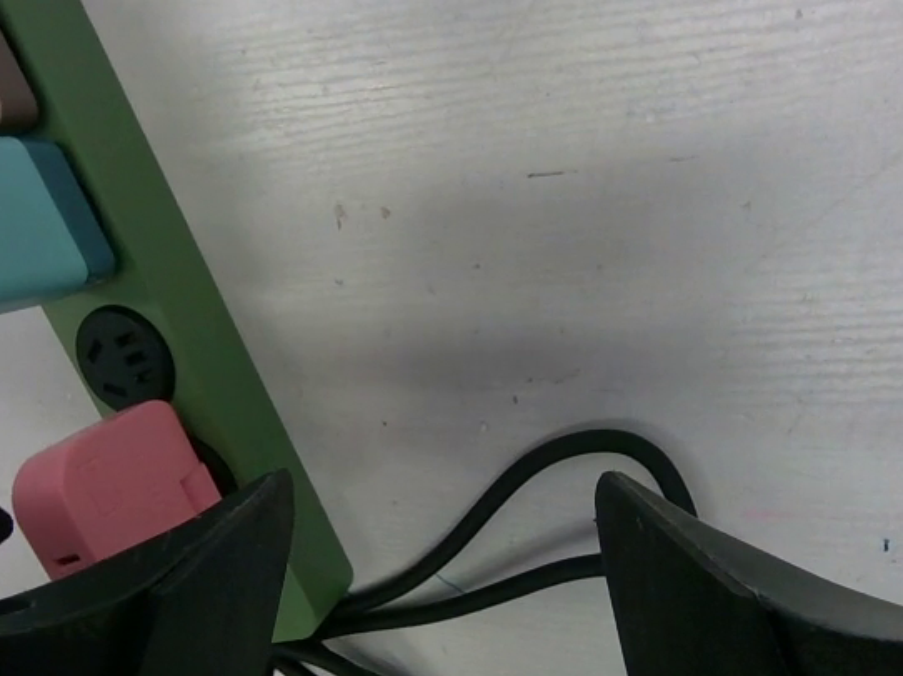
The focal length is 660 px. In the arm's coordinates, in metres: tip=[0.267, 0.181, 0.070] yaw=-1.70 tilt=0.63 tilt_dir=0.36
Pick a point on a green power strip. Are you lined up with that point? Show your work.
Green power strip: pixel (164, 283)
Going straight down, the gripper lands at: (509, 407)
Offset right in the image ~ -0.103 m
Offset up in the image ~ 0.037 m
Image right, in the arm's axes = (cos(yaw), sin(yaw)) = (cos(-1.70), sin(-1.70)) = (-0.129, -0.992)
Image up, in the arm's axes = (-sin(yaw), cos(yaw)) = (0.992, -0.129)
Move = offset right * image right + offset up * image up = -0.103 * (-0.129, -0.992) + 0.037 * (0.992, -0.129) = (0.050, 0.097) m
Target = tip + move = (0.267, 0.181) + (0.050, 0.097) = (0.317, 0.278) m
Length of the move = sqrt(0.050**2 + 0.097**2) = 0.109 m
Lined up (within 0.02 m)? 0.109 >= 0.02, so no
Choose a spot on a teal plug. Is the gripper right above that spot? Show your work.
Teal plug: pixel (5, 237)
Going straight down, the gripper lands at: (509, 407)
Offset right in the image ~ -0.112 m
Offset up in the image ~ 0.054 m
Image right, in the arm's axes = (cos(yaw), sin(yaw)) = (cos(-1.70), sin(-1.70)) = (-0.129, -0.992)
Image up, in the arm's axes = (-sin(yaw), cos(yaw)) = (0.992, -0.129)
Move = offset right * image right + offset up * image up = -0.112 * (-0.129, -0.992) + 0.054 * (0.992, -0.129) = (0.068, 0.104) m
Target = tip + move = (0.267, 0.181) + (0.068, 0.104) = (0.335, 0.285) m
Length of the move = sqrt(0.068**2 + 0.104**2) = 0.124 m
Lined up (within 0.02 m)? 0.124 >= 0.02, so no
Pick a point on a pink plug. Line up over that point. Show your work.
Pink plug: pixel (124, 482)
Going straight down, the gripper lands at: (509, 407)
Offset right in the image ~ -0.088 m
Offset up in the image ~ -0.008 m
Image right, in the arm's axes = (cos(yaw), sin(yaw)) = (cos(-1.70), sin(-1.70)) = (-0.129, -0.992)
Image up, in the arm's axes = (-sin(yaw), cos(yaw)) = (0.992, -0.129)
Move = offset right * image right + offset up * image up = -0.088 * (-0.129, -0.992) + (-0.008) * (0.992, -0.129) = (0.003, 0.088) m
Target = tip + move = (0.267, 0.181) + (0.003, 0.088) = (0.270, 0.269) m
Length of the move = sqrt(0.003**2 + 0.088**2) = 0.088 m
Already lined up (within 0.02 m)? 0.088 >= 0.02, so no
